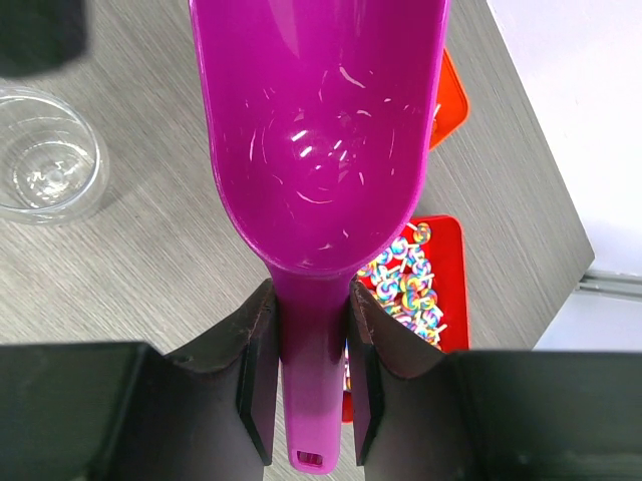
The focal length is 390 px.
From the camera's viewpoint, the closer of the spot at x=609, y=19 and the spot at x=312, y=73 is the spot at x=312, y=73.
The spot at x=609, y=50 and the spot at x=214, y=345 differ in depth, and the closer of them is the spot at x=214, y=345.
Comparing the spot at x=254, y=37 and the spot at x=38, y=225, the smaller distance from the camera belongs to the spot at x=254, y=37.
